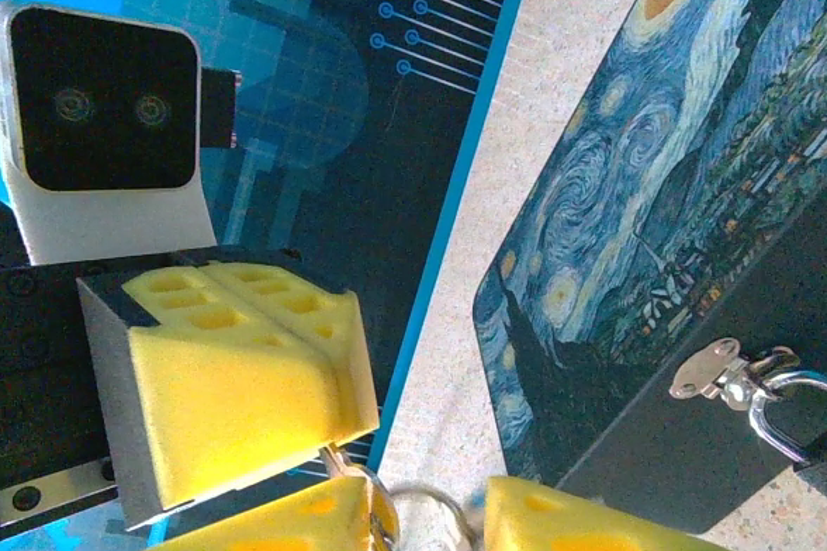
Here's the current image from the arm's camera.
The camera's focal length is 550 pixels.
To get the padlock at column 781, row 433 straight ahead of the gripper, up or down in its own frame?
Shift down.

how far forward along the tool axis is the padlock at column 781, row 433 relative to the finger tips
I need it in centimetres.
5.2 centimetres or so.

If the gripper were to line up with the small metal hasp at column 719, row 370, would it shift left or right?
Right, that's it.

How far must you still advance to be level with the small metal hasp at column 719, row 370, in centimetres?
5.5 centimetres or so.

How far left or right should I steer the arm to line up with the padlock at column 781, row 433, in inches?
It's 3.9 inches right.

